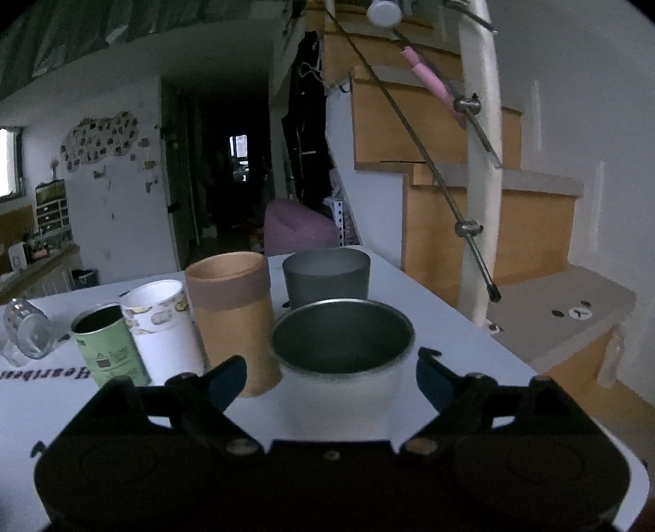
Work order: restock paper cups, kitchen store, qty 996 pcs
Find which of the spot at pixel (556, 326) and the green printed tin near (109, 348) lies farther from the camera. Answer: The spot at pixel (556, 326)
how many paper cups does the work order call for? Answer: 996 pcs
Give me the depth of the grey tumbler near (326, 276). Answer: 23.1 cm
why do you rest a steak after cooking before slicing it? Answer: Resting lets the juices settle and thicken, so less runs out when you cut it.
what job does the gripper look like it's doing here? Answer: It seems to be picking up or arranging cups on a table, with its jaws on either side of the nearest one.
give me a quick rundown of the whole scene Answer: A black gripper is over a white table with a group of cups and containers on it. Behind the table there's a wooden staircase with a white post and dark rails on the right, and a dark doorway further back. A purple-pink padded seat or beanbag sits near the doorway, and there's a window at the far left.
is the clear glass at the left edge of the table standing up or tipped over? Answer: It's tipped over, lying on its side.
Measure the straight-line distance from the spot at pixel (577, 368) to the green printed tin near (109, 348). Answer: 66.6 cm
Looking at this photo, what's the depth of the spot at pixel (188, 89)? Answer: 253.1 cm
